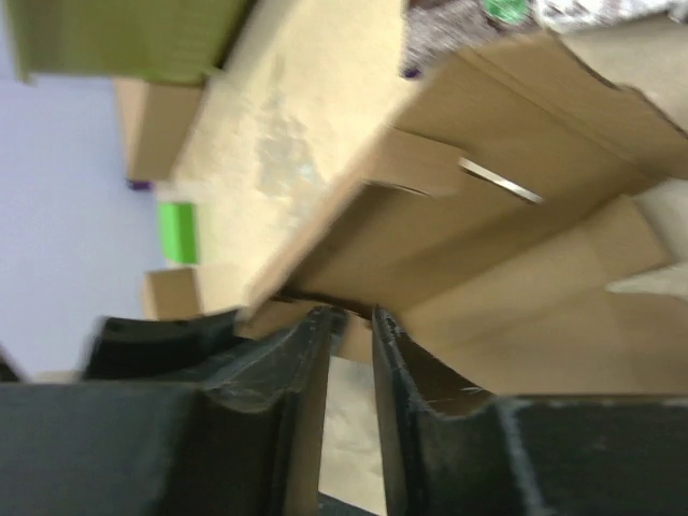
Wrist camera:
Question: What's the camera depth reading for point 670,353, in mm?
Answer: around 130 millimeters

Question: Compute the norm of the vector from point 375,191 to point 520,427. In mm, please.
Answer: around 101 millimeters

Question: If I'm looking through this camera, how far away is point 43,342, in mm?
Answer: around 683 millimeters

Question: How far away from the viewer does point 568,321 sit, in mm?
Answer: around 157 millimeters

